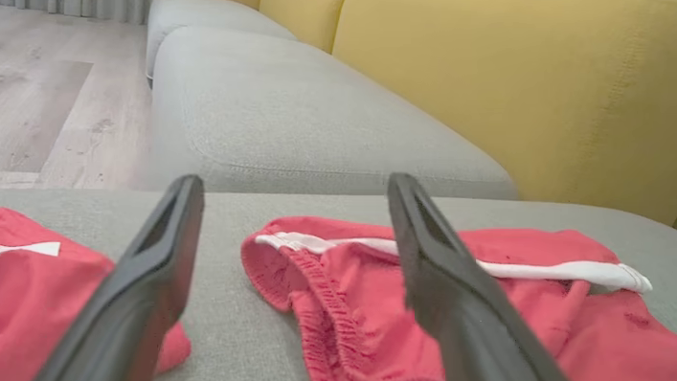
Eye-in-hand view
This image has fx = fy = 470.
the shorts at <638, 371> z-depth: 11 inches
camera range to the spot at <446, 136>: 35 inches
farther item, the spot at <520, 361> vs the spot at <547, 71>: the spot at <547, 71>
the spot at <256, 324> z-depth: 11 inches
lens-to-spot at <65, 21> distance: 109 inches
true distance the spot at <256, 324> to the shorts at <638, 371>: 9 inches
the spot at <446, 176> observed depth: 29 inches
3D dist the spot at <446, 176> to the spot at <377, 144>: 4 inches
